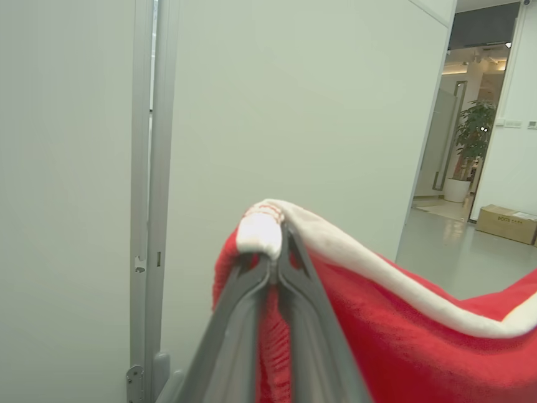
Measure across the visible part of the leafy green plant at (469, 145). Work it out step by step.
True size ≈ 108.2 cm
Edges: (461, 180), (481, 100)
Size in pixels = √((481 - 461)² + (180 - 100)²) = 82 px
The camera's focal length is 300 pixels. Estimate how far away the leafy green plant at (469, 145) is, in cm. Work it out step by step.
Distance = focal length × true size / size in pixels = 300 × 108.2 / 82 = 395.9 cm
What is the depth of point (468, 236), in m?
2.93
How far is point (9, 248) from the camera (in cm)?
46.3
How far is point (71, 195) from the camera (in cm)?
50.6
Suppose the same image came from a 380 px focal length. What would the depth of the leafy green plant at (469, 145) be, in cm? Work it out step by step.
Distance = focal length × true size / size in pixels = 380 × 108.2 / 82 = 501.4 cm
